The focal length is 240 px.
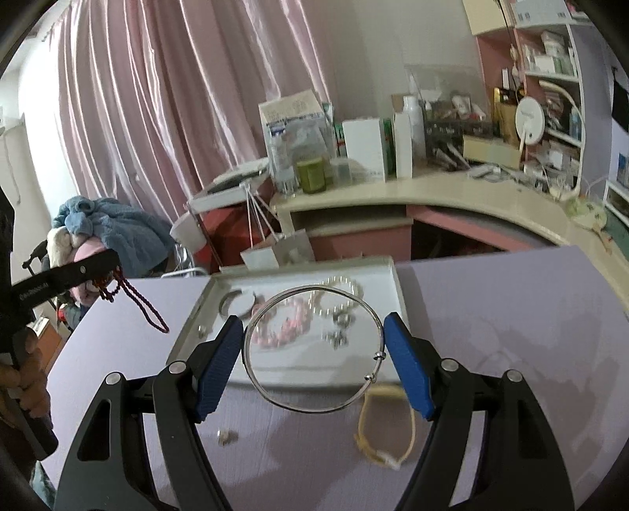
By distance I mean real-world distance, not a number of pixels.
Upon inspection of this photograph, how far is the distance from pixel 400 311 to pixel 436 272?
9.6 cm

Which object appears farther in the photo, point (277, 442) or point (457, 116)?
point (457, 116)

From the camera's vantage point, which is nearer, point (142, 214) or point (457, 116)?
point (457, 116)

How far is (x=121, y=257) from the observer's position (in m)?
0.793

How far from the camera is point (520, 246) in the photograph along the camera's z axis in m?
0.423

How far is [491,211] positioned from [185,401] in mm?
631

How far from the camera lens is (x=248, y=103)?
2.667 feet

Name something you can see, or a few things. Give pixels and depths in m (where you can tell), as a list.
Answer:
- yellow cord bracelet (387, 428)
- pink bead bracelet (283, 330)
- tray (395, 283): 0.308 m
- bead strand (137, 302)
- small earring (227, 436): 0.190 m
- lilac table (491, 314): 0.241 m

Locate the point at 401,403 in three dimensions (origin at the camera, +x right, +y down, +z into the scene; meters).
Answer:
(0.085, 0.144, 0.193)

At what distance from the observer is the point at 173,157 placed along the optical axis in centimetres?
85.9

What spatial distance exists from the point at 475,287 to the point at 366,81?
0.869 m

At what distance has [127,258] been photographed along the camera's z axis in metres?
0.814

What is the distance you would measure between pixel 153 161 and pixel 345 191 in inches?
36.42

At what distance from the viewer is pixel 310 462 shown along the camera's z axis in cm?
16.2

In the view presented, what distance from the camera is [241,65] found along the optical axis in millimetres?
725

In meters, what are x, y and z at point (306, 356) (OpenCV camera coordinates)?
(-0.009, 0.116, 0.264)

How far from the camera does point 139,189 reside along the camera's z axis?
3.398 feet

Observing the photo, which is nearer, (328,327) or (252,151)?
(328,327)
